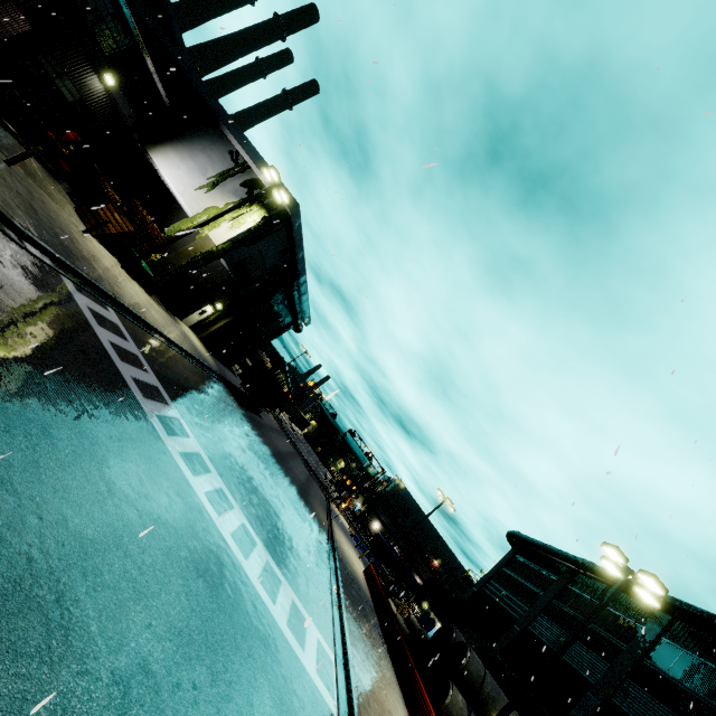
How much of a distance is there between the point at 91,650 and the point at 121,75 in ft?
88.6

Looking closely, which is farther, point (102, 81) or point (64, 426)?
point (102, 81)

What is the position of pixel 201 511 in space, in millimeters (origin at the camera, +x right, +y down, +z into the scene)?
(-4077, 4018, 9352)

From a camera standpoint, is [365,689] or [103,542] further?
[365,689]

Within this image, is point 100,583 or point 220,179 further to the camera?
point 220,179

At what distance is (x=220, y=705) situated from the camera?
5469 mm

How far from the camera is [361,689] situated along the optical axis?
36.1ft

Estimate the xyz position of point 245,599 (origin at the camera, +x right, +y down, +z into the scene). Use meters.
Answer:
(-2.65, 5.69, 8.45)

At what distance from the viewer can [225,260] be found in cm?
2370

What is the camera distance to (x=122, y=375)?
1037 centimetres

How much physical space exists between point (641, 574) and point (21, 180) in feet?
84.8

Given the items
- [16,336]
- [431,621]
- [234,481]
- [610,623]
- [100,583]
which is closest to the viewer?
[100,583]

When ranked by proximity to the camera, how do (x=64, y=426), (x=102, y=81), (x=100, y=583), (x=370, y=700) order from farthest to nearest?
(x=102, y=81) > (x=370, y=700) > (x=64, y=426) > (x=100, y=583)

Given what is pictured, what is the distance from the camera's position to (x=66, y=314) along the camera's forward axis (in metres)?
9.49

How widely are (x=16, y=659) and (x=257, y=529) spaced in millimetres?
9878

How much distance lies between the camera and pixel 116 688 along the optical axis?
412 centimetres

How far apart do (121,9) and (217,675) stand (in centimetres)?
2727

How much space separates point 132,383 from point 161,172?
20.4 meters

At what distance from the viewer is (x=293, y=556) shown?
14.8 metres

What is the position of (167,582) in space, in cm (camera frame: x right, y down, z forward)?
(-329, 387, 618)

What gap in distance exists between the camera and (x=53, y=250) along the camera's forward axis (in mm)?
10828

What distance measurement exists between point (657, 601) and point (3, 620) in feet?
59.6

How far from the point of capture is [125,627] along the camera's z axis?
4785mm
